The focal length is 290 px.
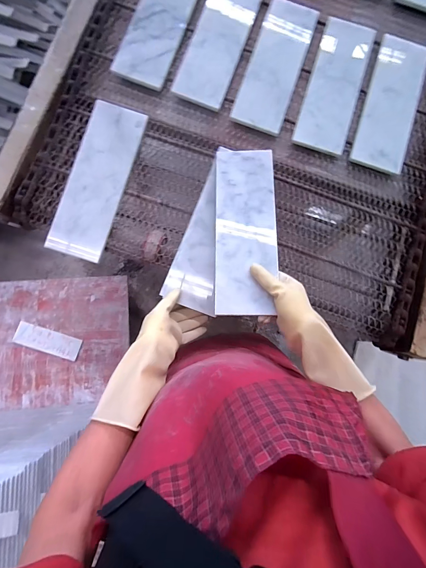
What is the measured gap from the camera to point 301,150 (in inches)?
24.50

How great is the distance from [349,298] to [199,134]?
1.510ft

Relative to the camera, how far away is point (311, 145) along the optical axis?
0.601m

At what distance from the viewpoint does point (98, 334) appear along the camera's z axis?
1.103m

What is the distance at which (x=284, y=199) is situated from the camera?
609mm

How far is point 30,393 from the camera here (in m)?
1.056

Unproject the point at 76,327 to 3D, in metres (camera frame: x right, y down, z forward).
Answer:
(-0.513, 0.164, 1.104)

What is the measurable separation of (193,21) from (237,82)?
0.568ft

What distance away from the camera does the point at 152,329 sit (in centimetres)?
46.4

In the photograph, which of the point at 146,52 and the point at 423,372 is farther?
the point at 423,372

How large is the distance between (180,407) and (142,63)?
0.661m

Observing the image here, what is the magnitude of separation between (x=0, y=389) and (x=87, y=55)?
1083mm

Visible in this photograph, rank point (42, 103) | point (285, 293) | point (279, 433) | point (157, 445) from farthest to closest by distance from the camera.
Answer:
1. point (42, 103)
2. point (285, 293)
3. point (157, 445)
4. point (279, 433)

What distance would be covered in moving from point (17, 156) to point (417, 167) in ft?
2.742

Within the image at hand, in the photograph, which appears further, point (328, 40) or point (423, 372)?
point (423, 372)

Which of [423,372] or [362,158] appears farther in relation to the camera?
[423,372]

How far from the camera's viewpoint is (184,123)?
61.5 centimetres

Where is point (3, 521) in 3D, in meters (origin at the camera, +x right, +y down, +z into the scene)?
(-0.357, 0.406, 0.501)

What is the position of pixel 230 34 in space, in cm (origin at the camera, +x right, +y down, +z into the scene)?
(3.8, -54.6, 64.1)

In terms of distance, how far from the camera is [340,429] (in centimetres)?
21.7

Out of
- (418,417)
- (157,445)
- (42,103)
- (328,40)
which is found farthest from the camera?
(418,417)

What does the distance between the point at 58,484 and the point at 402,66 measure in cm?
99.5

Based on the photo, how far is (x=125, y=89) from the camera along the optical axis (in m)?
0.616
